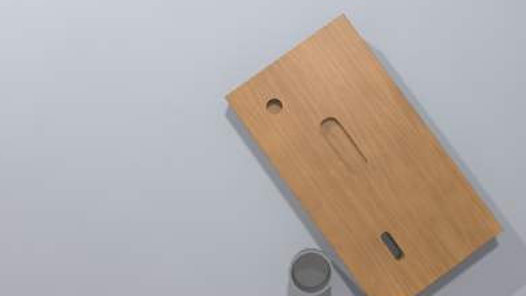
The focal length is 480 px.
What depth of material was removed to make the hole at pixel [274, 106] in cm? 0.7
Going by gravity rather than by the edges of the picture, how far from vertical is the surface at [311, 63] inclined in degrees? 90
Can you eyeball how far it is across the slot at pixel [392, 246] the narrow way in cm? 0.7
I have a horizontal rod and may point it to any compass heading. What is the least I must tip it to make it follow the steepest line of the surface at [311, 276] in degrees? 0
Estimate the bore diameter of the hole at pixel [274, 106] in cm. 1.2
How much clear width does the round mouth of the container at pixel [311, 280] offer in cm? 2.9
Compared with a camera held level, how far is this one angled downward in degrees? 82
